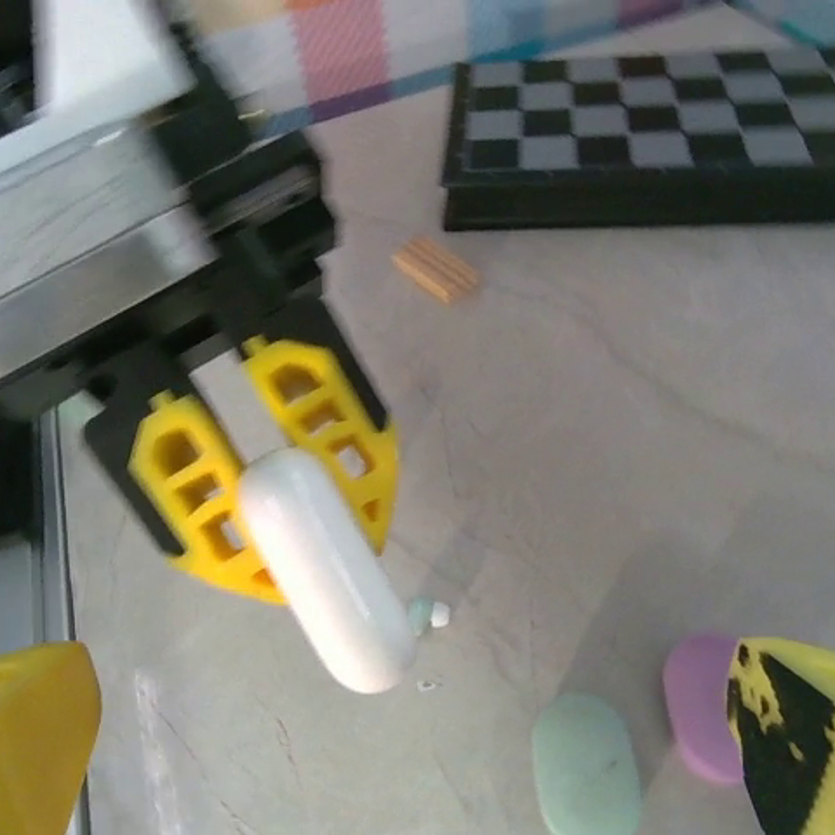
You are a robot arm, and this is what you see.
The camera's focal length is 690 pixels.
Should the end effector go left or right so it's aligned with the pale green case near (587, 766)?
I'm going with right.
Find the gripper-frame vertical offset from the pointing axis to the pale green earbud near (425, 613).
Move the gripper 0.164 m down.
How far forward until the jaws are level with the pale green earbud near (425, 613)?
Estimated 0.195 m.
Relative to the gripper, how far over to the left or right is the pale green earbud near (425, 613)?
0.010 m to the right, roughly.
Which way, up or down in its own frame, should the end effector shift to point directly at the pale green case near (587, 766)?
Shift down.
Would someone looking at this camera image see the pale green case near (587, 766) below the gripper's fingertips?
Yes.
